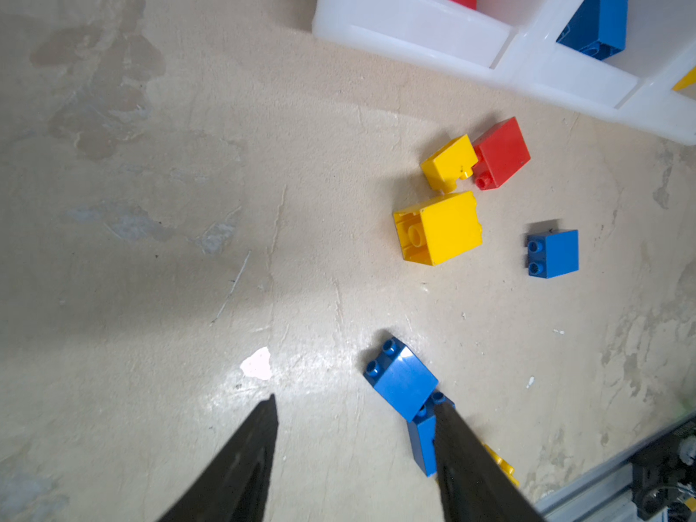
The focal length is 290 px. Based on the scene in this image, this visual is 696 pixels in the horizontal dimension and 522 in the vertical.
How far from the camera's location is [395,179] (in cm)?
18.8

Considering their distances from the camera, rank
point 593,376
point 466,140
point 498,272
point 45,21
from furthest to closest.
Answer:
point 593,376 > point 498,272 > point 466,140 > point 45,21

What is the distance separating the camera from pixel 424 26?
0.467 feet

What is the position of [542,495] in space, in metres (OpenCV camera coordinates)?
(0.178, 0.199, 0.268)

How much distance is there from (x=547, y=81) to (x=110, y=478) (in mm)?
320

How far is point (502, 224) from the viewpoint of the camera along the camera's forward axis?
0.731 ft

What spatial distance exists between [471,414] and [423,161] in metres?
0.18

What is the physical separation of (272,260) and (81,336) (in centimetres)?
9.1

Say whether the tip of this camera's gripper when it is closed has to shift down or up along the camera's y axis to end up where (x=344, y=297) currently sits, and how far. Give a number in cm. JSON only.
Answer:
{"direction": "up", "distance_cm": 2.7}

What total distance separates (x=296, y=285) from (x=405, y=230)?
75 mm

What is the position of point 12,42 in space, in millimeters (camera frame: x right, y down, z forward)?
(-139, -85, 122)

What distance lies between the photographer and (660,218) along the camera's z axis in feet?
0.98

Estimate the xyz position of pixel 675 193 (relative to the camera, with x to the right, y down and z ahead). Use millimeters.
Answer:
(354, -69, 305)

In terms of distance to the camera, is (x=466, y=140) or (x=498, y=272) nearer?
(x=466, y=140)

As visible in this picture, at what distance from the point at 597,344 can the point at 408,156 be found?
0.26 metres

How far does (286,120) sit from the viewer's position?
161 mm

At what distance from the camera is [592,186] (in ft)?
0.84

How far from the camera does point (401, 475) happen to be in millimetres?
211

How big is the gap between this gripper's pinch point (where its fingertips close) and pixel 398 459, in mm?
144

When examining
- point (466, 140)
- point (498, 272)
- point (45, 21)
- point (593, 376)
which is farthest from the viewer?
point (593, 376)

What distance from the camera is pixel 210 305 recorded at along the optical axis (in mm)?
158

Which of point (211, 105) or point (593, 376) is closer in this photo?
point (211, 105)

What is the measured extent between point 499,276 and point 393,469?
0.504 ft

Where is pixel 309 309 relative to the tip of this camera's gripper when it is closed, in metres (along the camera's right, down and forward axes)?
(-0.025, -0.021, 0.081)

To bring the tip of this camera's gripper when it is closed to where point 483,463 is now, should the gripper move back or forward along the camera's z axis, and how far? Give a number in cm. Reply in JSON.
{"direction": "back", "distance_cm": 2.8}

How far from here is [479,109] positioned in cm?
20.6

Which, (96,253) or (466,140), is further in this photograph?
(466,140)
